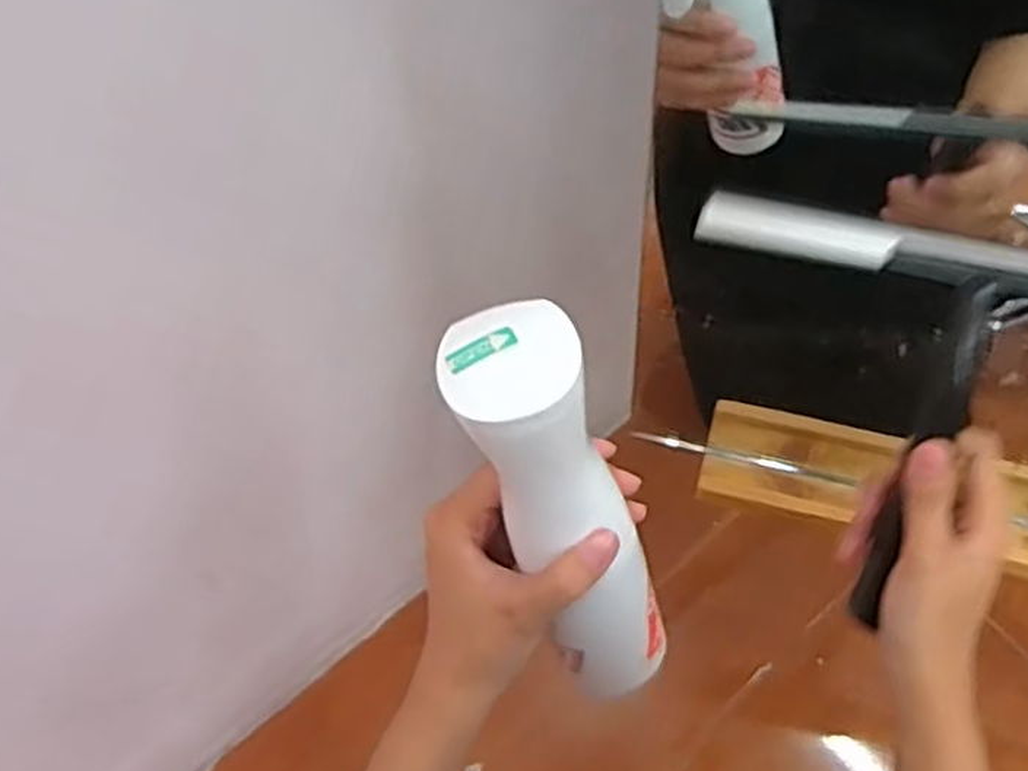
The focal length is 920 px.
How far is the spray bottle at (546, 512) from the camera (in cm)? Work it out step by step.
Edge pixels: (491, 308), (609, 698)
Actual span ≈ 16.9 cm
Span in pixels = √((609 - 491)² + (698 - 308)²) = 407 px
Depth = focal length × actual span / span in pixels = 920 × 16.9 / 407 = 38.2 cm
